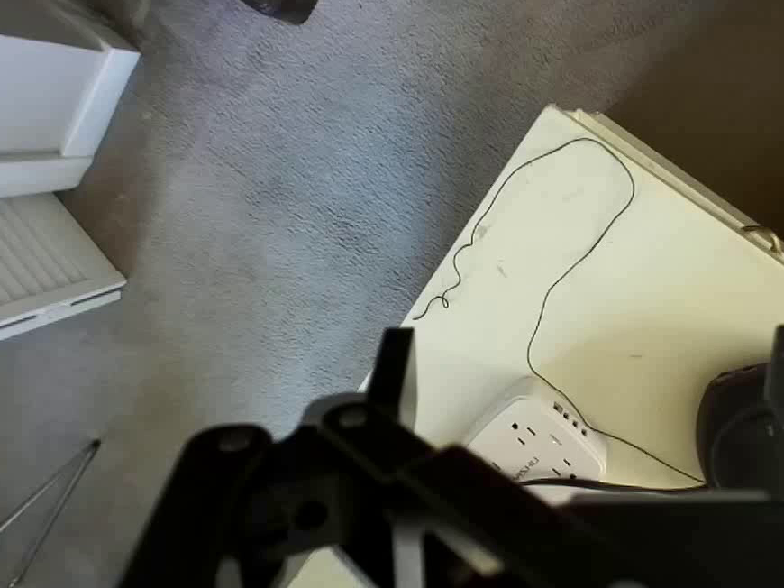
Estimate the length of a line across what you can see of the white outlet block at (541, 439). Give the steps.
Physical size ≈ 10.2 cm
Edges: (492, 406), (598, 479)
Apparent size = √((598 − 492)² + (479 − 406)²) = 129 px
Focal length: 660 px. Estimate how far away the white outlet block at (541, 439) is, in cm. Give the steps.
Depth = focal length × physical size ÷ apparent size = 660 × 10.2 ÷ 129 = 52.2 cm
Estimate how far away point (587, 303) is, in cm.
54.1
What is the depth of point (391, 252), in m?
1.285
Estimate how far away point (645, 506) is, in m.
0.095
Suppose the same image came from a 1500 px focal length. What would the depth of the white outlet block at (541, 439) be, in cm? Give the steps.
Depth = focal length × physical size ÷ apparent size = 1500 × 10.2 ÷ 129 = 118.6 cm
